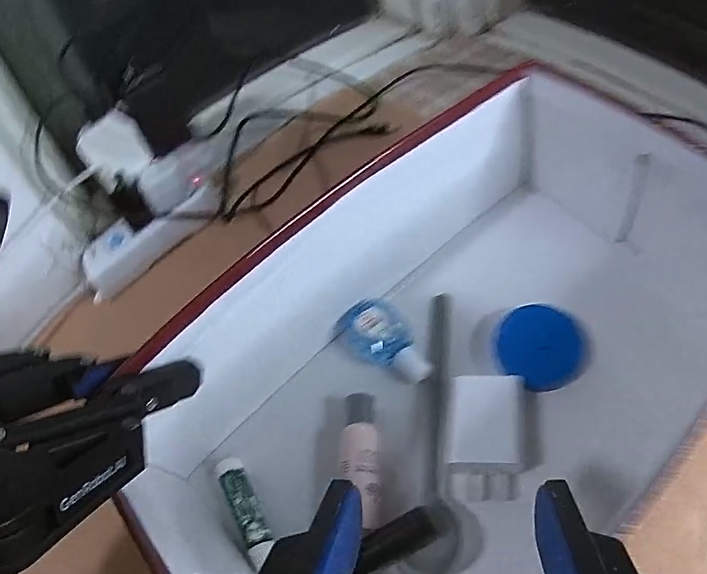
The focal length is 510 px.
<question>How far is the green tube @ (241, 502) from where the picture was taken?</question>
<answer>24.7 cm.</answer>
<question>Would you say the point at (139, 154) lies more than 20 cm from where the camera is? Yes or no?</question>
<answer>Yes.</answer>
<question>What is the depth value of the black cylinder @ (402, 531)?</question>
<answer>21.9 cm.</answer>
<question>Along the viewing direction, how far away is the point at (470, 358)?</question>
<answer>27.8 cm.</answer>
